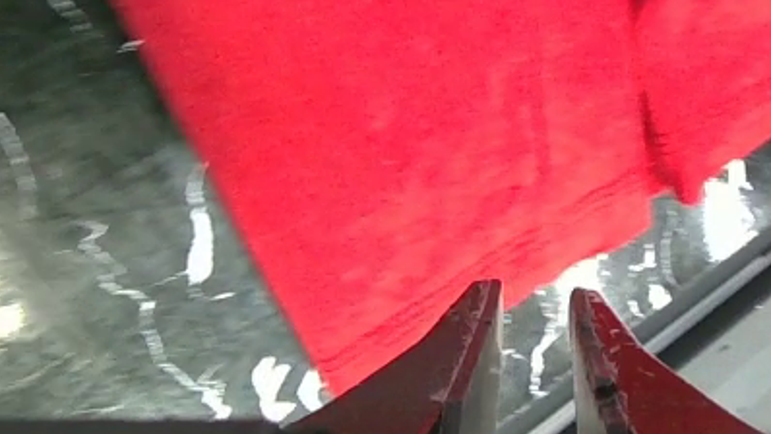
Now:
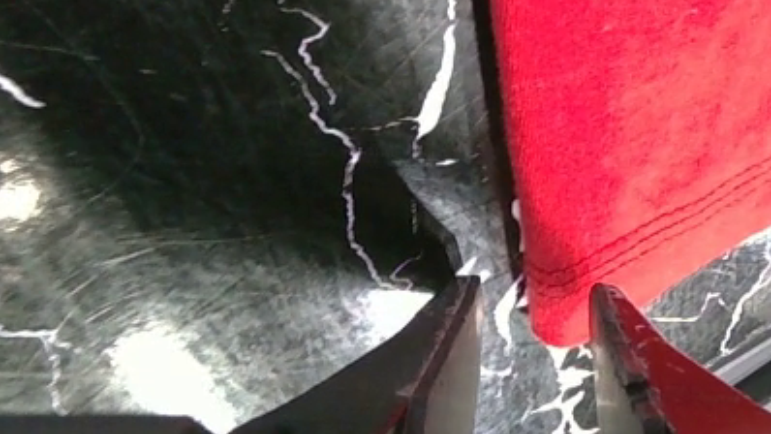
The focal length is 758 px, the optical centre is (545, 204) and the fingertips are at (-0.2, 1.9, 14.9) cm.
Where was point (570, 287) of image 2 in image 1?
[344, 369]
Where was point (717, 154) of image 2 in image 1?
[450, 252]
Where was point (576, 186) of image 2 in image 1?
[325, 297]
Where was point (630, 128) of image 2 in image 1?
[361, 250]
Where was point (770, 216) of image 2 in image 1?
[523, 286]
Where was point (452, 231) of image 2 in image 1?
[244, 341]
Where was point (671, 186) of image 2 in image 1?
[413, 282]
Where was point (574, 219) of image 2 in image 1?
[331, 321]
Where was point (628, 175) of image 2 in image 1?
[370, 281]
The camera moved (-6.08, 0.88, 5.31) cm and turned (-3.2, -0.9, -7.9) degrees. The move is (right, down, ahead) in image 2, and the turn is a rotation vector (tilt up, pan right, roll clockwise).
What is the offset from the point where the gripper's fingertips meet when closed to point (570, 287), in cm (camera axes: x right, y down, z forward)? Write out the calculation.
Same point in image 1: (344, 369)
Lens distortion: small
Without the rotation = (344, 369) rotated by (3.2, 0.9, 7.9) degrees = (341, 297)
Shift in x = 341 − 570 = -229 px
Pixels from centre = 341 − 545 = -204 px
Depth = (focal length × move right − pixels from centre × move ahead) / shift = (758 × (-6.08) − (-204) × 5.31) / (-229) = (-4608.64 − (-1083.24)) / (-229) = -3525.4 / (-229) = 15.4 cm
Right of the camera = (x − centre x) × depth / focal length = (570 − 545) × 15.4 / 758 = 0.5 cm
Down from the camera = (y − centre y) × depth / focal length = (287 − 204) × 15.4 / 758 = 1.7 cm
Offset = (right, down, depth) − fingertips = (0.5, 1.7, 15.4) − (-0.2, 1.9, 14.9) = (0.7, -0.2, 0.5) cm
Between the fingers? maybe
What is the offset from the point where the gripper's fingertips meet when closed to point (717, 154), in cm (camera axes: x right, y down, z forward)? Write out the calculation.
Same point in image 1: (450, 252)
Lens distortion: small
Without the rotation = (450, 252) rotated by (3.2, 0.9, 7.9) degrees = (459, 197)
Shift in x = 459 − 717 = -258 px
Pixels from centre = 459 − 545 = -86 px
Depth = (focal length × move right − pixels from centre × move ahead) / shift = (758 × (-6.08) − (-86) × 5.31) / (-258) = (-4608.64 − (-456.66)) / (-258) = -4151.98 / (-258) = 16.1 cm
Right of the camera = (x − centre x) × depth / focal length = (717 − 545) × 16.1 / 758 = 3.7 cm
Down from the camera = (y − centre y) × depth / focal length = (154 − 204) × 16.1 / 758 = -1.1 cm
Offset = (right, down, depth) − fingertips = (3.7, -1.1, 16.1) − (-0.2, 1.9, 14.9) = (3.9, -3.0, 1.2) cm
Between the fingers? no
